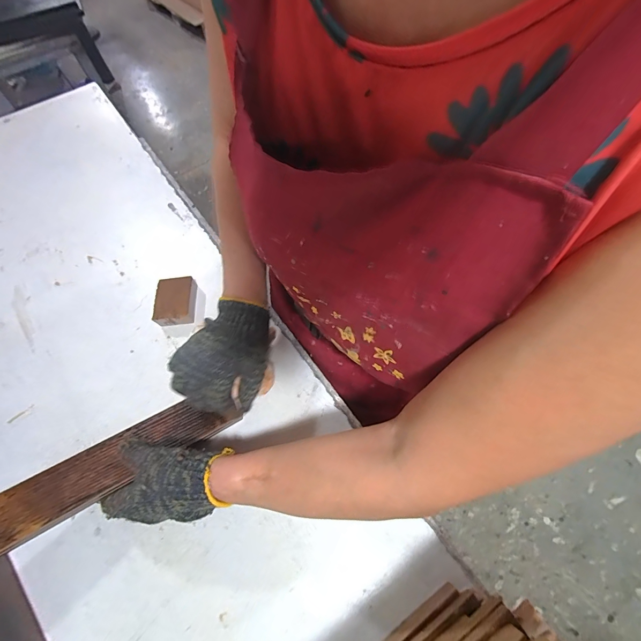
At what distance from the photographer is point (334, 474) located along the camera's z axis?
0.237 m

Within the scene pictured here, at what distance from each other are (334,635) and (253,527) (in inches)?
4.81

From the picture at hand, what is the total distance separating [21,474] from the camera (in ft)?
1.259

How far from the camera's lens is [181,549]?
343mm

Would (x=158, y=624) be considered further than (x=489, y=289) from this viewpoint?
Yes

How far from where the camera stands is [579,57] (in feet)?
0.326

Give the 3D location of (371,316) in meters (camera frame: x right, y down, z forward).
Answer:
(0.036, -0.003, 0.231)

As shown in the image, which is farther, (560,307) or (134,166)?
(134,166)

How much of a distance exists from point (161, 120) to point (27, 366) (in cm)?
242.1

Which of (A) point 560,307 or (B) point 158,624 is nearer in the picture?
(A) point 560,307

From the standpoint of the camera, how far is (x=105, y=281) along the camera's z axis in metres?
0.515

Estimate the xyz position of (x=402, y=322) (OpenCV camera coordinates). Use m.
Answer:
(0.055, 0.002, 0.217)

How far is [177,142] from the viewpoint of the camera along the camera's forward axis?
82.29 inches

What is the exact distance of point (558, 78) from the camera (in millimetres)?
104

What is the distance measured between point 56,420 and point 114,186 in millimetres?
451

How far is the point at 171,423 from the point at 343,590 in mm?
253

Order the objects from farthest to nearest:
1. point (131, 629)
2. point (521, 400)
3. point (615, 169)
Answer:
1. point (131, 629)
2. point (521, 400)
3. point (615, 169)

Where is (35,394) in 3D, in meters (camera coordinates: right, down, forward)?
(-0.382, 0.099, 0.432)

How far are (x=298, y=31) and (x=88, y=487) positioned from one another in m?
0.427

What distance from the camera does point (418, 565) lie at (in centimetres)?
32.7

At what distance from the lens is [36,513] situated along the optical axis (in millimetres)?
317

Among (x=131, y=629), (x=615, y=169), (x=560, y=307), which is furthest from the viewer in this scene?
(x=131, y=629)

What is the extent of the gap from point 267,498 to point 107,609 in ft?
0.725
